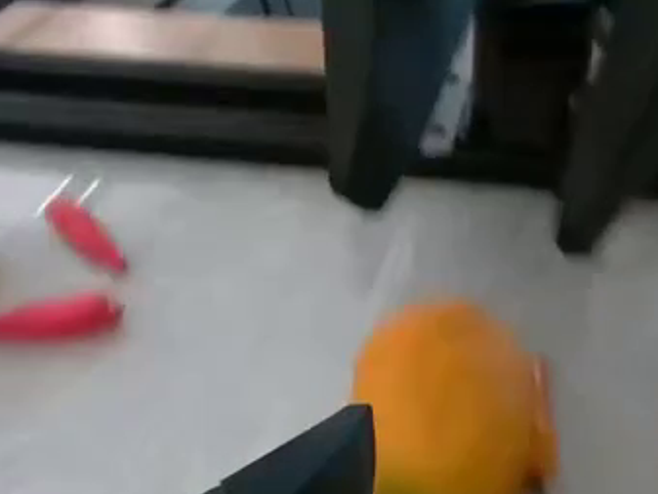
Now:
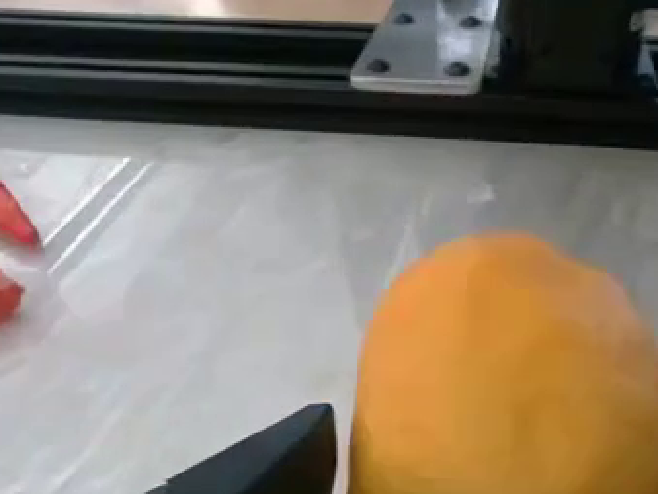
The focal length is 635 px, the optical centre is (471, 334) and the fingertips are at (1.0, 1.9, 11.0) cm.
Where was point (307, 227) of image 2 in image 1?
[322, 255]
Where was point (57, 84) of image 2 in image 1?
[126, 124]
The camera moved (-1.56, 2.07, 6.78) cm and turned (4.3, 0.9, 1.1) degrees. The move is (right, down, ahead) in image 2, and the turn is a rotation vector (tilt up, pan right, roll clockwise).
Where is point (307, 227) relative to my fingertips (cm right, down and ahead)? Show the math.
Match in image 1: (322, 255)
Lens distortion: small
Corrected for the turn = (322, 255) rotated by (-4.3, -0.9, -1.1) degrees = (311, 306)
Disparity in y = 306 - 227 = 79 px
Pixels from centre = 306 - 334 = -28 px
Depth = (focal length · move down - pixels from centre · move ahead) / disparity = (635 · 2.07 - (-28) · 6.78) / 79 = (1314.45 - (-189.84)) / 79 = 1504.29 / 79 = 19.0 cm
Right of the camera = (x - centre x) · depth / focal length = (307 - 471) · 19.0 / 635 = -4.9 cm
Down from the camera = (y - centre y) · depth / focal length = (227 - 334) · 19.0 / 635 = -3.2 cm
Offset = (right, down, depth) - fingertips = (-4.9, -3.2, 19.0) - (1.0, 1.9, 11.0) = (-5.9, -5.1, 8.0) cm
Between the fingers? no
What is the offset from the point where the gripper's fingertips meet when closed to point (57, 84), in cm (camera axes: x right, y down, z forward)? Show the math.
Match in image 1: (126, 124)
Lens distortion: small
Corrected for the turn = (126, 124) rotated by (-4.3, -0.9, -1.1) degrees = (117, 181)
Disparity in y = 181 - 84 = 97 px
Pixels from centre = 181 - 334 = -153 px
Depth = (focal length · move down - pixels from centre · move ahead) / disparity = (635 · 2.07 - (-153) · 6.78) / 97 = (1314.45 - (-1037.34)) / 97 = 2351.79 / 97 = 24.2 cm
Right of the camera ≈ -16.0 cm
Down from the camera ≈ -9.7 cm
Offset = (right, down, depth) - fingertips = (-16.0, -9.7, 24.2) - (1.0, 1.9, 11.0) = (-17.0, -11.6, 13.2) cm
Between the fingers? no
